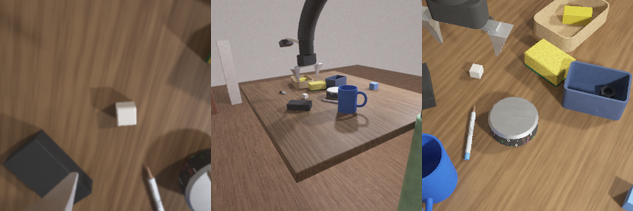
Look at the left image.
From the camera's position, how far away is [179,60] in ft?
0.741

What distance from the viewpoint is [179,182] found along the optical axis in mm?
262

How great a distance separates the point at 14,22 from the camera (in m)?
0.218

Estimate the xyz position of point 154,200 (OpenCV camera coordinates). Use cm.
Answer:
(6.6, 12.9, 28.4)

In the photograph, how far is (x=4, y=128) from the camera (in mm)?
254

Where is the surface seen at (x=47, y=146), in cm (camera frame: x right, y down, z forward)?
(-6.3, 4.6, 23.7)

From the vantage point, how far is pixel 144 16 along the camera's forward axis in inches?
8.41

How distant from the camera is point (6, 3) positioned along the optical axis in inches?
8.39

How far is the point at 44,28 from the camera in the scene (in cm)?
21.9

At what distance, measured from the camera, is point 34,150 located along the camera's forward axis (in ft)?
0.765

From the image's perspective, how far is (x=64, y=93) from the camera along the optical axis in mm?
240

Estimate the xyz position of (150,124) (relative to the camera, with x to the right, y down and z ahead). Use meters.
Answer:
(0.052, 0.022, 0.249)
